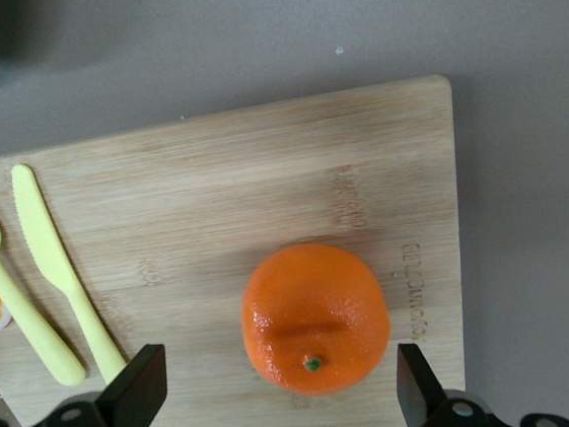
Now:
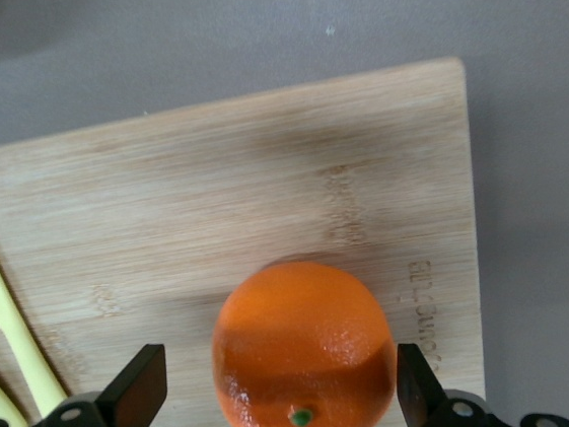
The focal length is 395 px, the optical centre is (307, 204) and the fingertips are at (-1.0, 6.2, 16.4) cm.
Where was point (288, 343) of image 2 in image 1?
[303, 308]
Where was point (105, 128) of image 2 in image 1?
[151, 132]
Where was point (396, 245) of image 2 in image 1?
[391, 231]
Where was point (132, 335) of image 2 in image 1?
[170, 300]
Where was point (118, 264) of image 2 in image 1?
[160, 243]
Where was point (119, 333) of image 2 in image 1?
[160, 299]
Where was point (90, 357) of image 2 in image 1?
[136, 318]
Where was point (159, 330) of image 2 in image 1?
[193, 297]
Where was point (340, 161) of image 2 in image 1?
[346, 162]
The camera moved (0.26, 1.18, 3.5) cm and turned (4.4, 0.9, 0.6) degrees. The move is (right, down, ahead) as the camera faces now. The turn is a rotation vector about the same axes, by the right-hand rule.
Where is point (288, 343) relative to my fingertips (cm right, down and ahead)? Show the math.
In image 1: (303, 308)
Lens distortion: small
Corrected for the turn = (303, 308) rotated by (-4.4, -0.9, -0.6) degrees = (298, 341)
Parallax in x = 298 - 288 = 10 px
Pixels from centre = 298 - 307 = -9 px
Depth = (focal length * move right - pixels from centre * move ahead) / parallax = (395 * 0.26 - (-9) * 3.5) / 10 = (102.7 - (-31.5)) / 10 = 134.2 / 10 = 13.4 cm
Right of the camera = (x - centre x) * depth / focal length = (288 - 307) * 13.4 / 395 = -0.6 cm
Down from the camera = (y - centre y) * depth / focal length = (343 - 204) * 13.4 / 395 = 4.7 cm
From the fingertips = (right, down, depth) - fingertips = (-0.6, 4.7, 13.4) - (-1.0, 6.2, 16.4) = (0.4, -1.5, -3.0) cm
Would closing now pinch that exact spot? maybe
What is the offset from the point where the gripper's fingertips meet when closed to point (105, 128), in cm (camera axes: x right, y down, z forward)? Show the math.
In image 1: (151, 132)
Lens distortion: small
Corrected for the turn = (151, 132) rotated by (-4.4, -0.9, -0.6) degrees = (145, 164)
Parallax in x = 145 - 105 = 40 px
Pixels from centre = 145 - 307 = -162 px
Depth = (focal length * move right - pixels from centre * move ahead) / parallax = (395 * 0.26 - (-162) * 3.5) / 40 = (102.7 - (-567)) / 40 = 669.7 / 40 = 16.7 cm
Right of the camera = (x - centre x) * depth / focal length = (105 - 307) * 16.7 / 395 = -8.5 cm
Down from the camera = (y - centre y) * depth / focal length = (128 - 204) * 16.7 / 395 = -3.2 cm
From the fingertips = (right, down, depth) - fingertips = (-8.5, -3.2, 16.7) - (-1.0, 6.2, 16.4) = (-7.5, -9.4, 0.3) cm
Would closing now pinch that exact spot? no
